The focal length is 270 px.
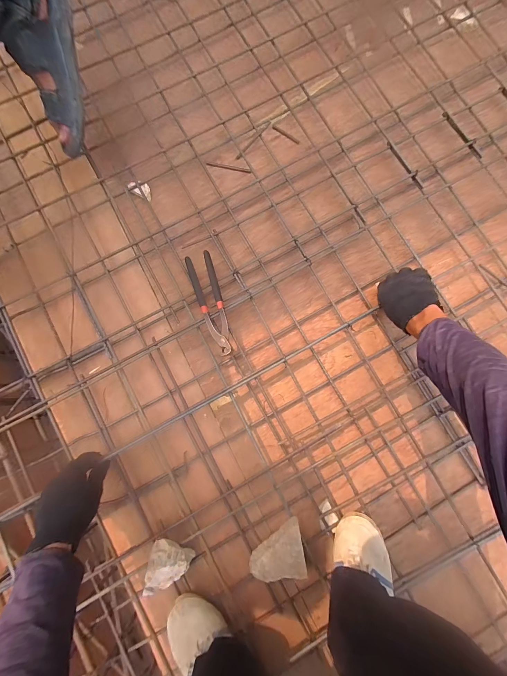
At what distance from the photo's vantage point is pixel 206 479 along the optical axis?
51.5cm

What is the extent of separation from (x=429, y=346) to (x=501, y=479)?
0.661 ft

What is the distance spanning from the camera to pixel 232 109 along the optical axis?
2.085ft

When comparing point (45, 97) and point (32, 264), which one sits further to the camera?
point (32, 264)

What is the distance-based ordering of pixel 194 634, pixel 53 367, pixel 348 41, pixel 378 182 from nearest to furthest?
pixel 194 634 < pixel 53 367 < pixel 378 182 < pixel 348 41

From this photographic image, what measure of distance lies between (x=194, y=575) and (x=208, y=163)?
2.907 ft

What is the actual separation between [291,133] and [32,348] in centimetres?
77.3

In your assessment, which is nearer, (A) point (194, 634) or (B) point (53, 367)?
(A) point (194, 634)

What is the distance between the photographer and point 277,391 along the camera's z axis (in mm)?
562

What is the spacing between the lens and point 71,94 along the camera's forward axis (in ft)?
1.651

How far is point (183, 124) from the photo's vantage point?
2.081 feet

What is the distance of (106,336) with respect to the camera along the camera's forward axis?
540 mm

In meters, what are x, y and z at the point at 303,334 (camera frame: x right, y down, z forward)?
(0.106, -0.007, 0.559)

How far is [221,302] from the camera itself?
52.4 centimetres

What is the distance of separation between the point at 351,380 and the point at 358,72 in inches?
29.65

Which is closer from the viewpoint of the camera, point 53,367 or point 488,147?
point 53,367

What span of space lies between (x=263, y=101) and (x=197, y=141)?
0.188 meters

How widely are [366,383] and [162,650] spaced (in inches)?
24.48

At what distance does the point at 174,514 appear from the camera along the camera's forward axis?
519 mm

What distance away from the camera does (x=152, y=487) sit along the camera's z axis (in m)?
0.519

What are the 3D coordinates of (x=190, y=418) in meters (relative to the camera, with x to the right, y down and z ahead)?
(-0.122, 0.156, 0.513)

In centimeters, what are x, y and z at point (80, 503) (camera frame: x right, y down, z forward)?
(-27.3, 26.0, 41.8)

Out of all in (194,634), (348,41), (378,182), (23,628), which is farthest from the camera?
(348,41)
